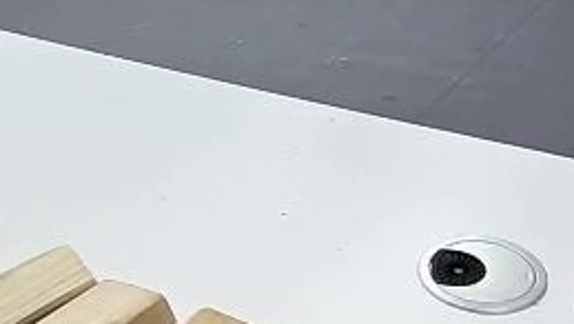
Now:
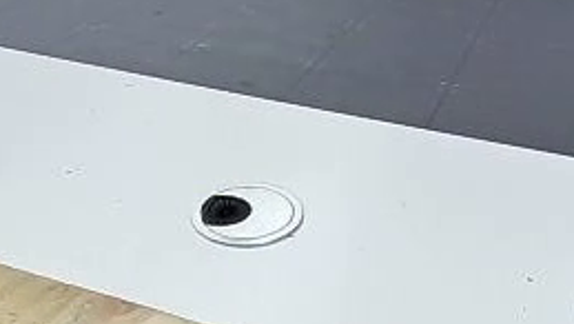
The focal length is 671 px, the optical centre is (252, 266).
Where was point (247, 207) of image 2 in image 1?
[480, 266]
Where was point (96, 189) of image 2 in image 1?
[312, 237]
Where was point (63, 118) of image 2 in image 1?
[267, 156]
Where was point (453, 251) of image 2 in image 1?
out of view
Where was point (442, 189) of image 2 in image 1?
out of view
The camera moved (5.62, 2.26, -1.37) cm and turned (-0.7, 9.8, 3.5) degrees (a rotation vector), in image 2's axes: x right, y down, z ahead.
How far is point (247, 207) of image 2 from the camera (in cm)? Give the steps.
Match in image 1: (480, 266)
Lens distortion: small
With the camera's turn undone = (480, 266) rotated by (0.7, -9.8, -3.5) degrees = (357, 248)
Parallax in x = 357 - 247 = 110 px
Pixels from centre = 357 - 252 = 105 px
Depth = (focal length * move right - pixels from centre * move ahead) / parallax = (671 * 5.62 - 105 * (-1.37)) / 110 = (3771.02 - (-143.85)) / 110 = 3914.87 / 110 = 35.6 cm
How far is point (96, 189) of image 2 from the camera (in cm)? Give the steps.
Match in image 1: (312, 237)
Lens distortion: small
With the camera's turn undone = (312, 237) rotated by (0.7, -9.8, -3.5) degrees = (195, 229)
Parallax in x = 195 - 96 = 99 px
Pixels from centre = 195 - 252 = -57 px
Depth = (focal length * move right - pixels from centre * move ahead) / parallax = (671 * 5.62 - (-57) * (-1.37)) / 99 = (3771.02 - 78.09) / 99 = 3692.93 / 99 = 37.3 cm
